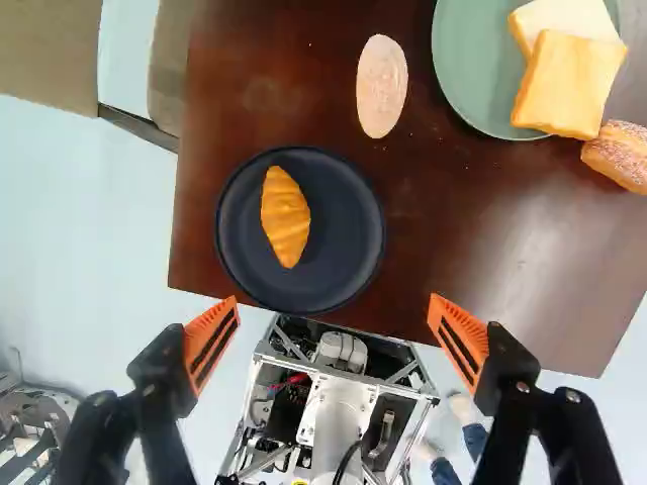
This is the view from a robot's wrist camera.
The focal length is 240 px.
### Is the surface at column 486, row 39 more in the foreground than the surface at column 547, row 307?
yes

### How far away from the viewer does the surface at column 439, row 74 sit?
31.1 centimeters

### Checking: how far is the surface at column 230, row 370 from my camera right now?
127.8 centimeters

### How much distance lies between the surface at column 498, row 199 and the surface at column 547, row 307, point to point?
20.8 centimeters

### From the camera, how far is the surface at column 140, row 72?
91.6 centimeters

### Let me know the depth of the surface at column 473, row 244.
37.7 centimeters

### What's the spatial distance between the surface at column 439, row 74 and the surface at column 473, row 244?
24.3 centimeters

